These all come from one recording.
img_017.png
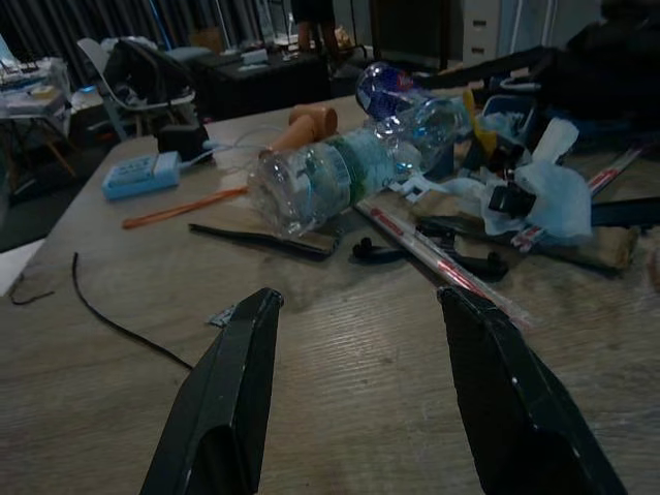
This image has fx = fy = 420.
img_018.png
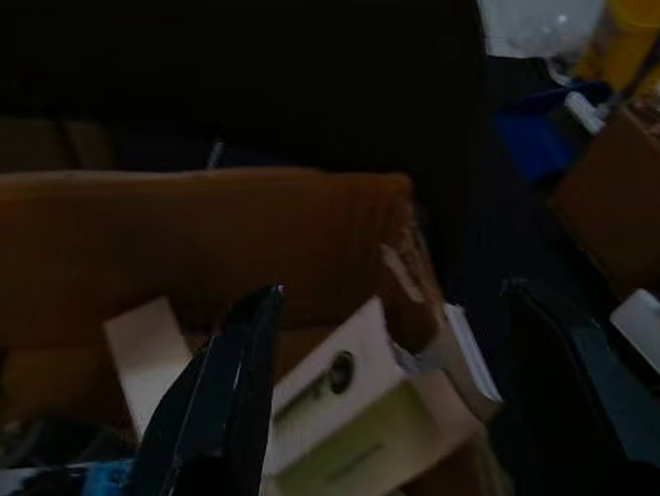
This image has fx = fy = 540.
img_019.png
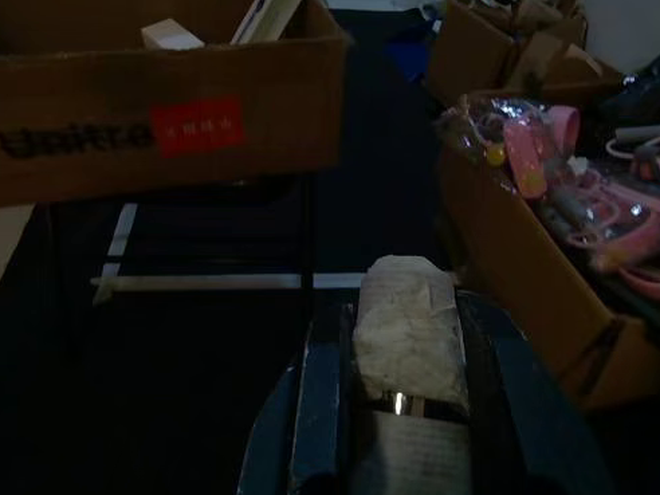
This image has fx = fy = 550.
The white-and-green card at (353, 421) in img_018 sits 26.9 cm from the camera.
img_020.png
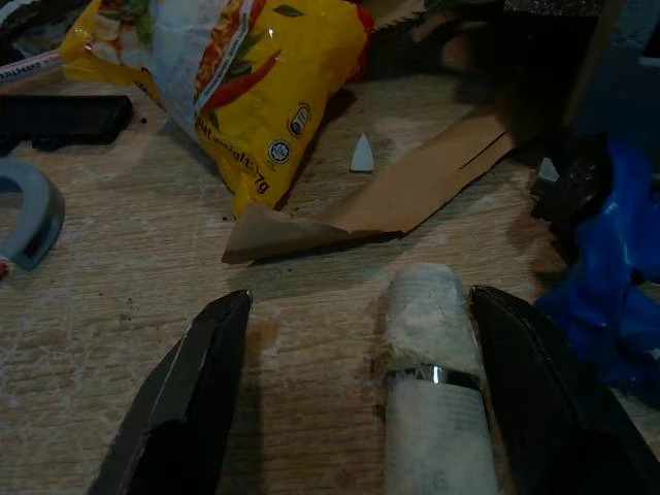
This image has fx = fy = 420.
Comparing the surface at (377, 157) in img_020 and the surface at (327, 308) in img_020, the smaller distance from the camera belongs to the surface at (327, 308) in img_020.
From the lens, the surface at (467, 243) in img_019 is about 92.0 cm away.
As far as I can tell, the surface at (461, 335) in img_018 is 25.3 cm from the camera.
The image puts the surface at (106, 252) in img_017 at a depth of 37.1 cm.
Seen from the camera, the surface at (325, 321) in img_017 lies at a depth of 25.9 cm.
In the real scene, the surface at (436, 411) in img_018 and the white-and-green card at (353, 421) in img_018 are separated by 5.0 cm, point to point.
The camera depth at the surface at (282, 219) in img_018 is 33.0 cm.
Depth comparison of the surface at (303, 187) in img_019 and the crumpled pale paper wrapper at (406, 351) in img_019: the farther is the surface at (303, 187) in img_019.
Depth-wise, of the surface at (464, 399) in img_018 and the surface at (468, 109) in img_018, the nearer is the surface at (464, 399) in img_018.
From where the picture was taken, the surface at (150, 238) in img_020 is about 15.6 cm away.
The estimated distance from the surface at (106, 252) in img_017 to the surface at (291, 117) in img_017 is 25.1 cm.
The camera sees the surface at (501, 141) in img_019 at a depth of 78.2 cm.
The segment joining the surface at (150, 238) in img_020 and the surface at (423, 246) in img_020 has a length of 10.0 cm.
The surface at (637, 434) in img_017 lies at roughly 17.4 cm from the camera.
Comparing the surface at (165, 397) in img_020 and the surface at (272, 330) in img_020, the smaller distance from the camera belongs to the surface at (165, 397) in img_020.
